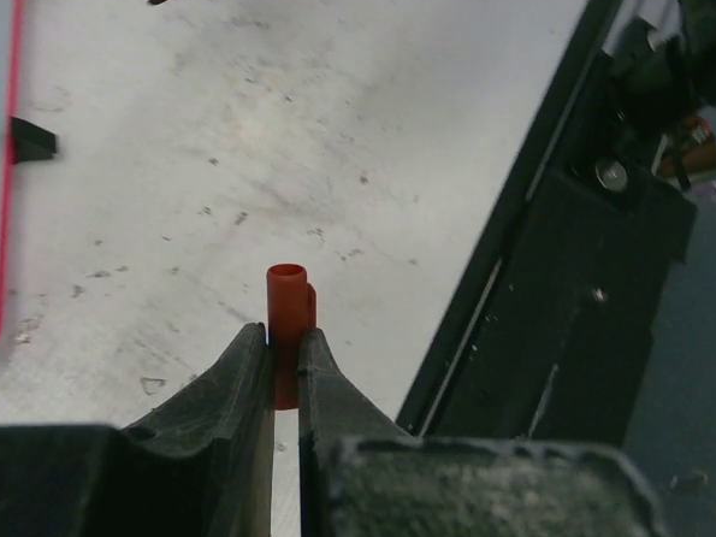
depth from camera for pixel x=628, y=253 -> Pixel x=628, y=253 is at a depth of 444 mm.
depth from camera for pixel x=669, y=424 -> Pixel x=669, y=424 is at a depth of 412 mm.
depth from camera for pixel x=90, y=216 -> Pixel x=90, y=216 is at a depth of 314 mm.
depth from camera for pixel x=296, y=102 -> Pixel x=296, y=102 is at a depth of 385 mm.
depth from camera for pixel x=207, y=425 -> Pixel x=207, y=425 is at a depth of 76 mm.
depth from camera for pixel x=699, y=459 -> Pixel x=699, y=459 is at a depth of 412 mm.
